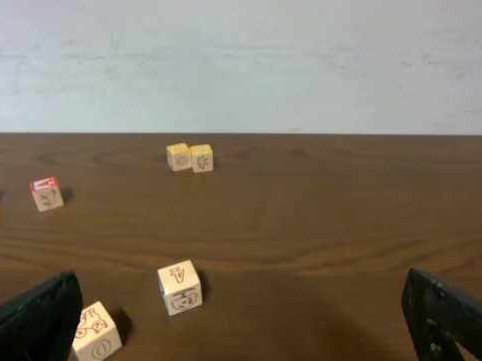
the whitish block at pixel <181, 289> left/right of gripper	Left
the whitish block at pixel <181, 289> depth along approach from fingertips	134 millimeters
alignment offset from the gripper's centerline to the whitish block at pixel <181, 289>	Left by 45 millimeters and down by 123 millimeters
